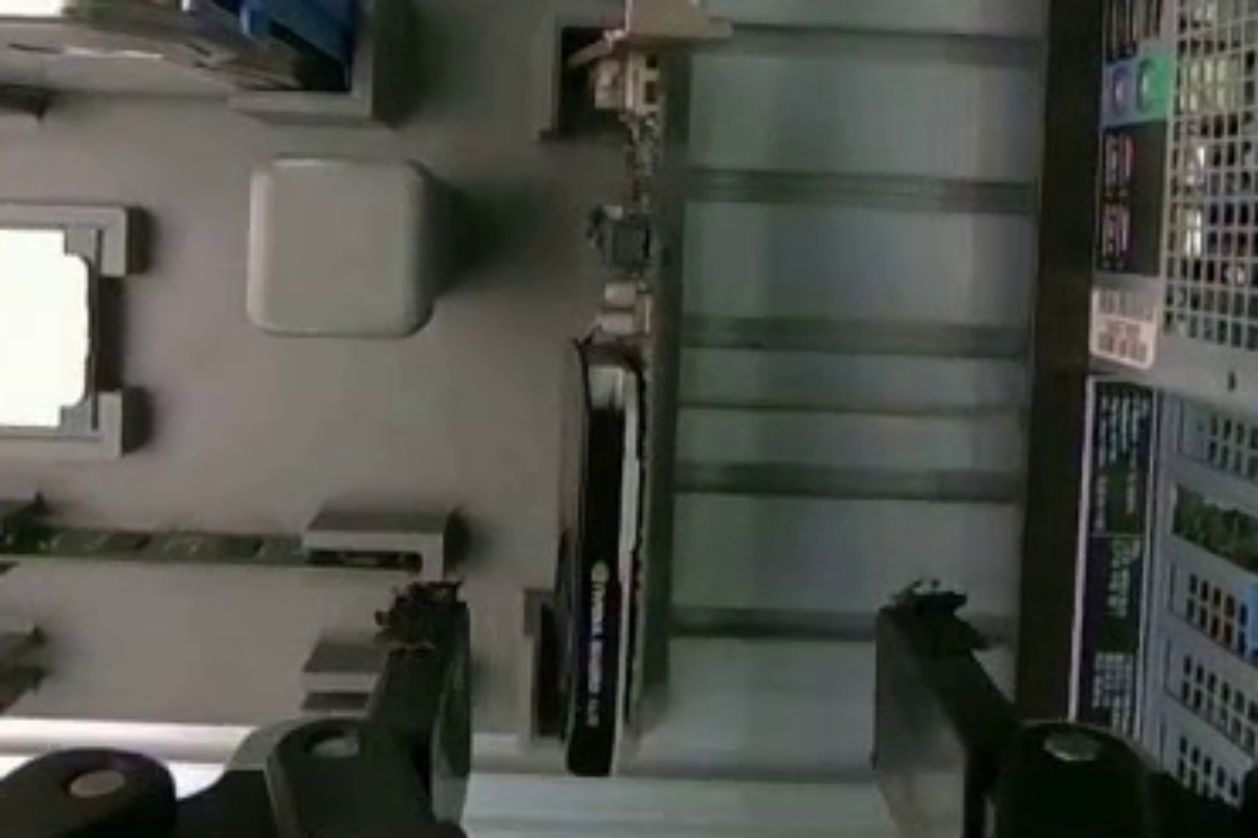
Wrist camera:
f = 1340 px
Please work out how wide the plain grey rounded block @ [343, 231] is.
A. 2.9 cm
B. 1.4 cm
A
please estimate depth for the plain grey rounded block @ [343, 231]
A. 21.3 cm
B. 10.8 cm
A
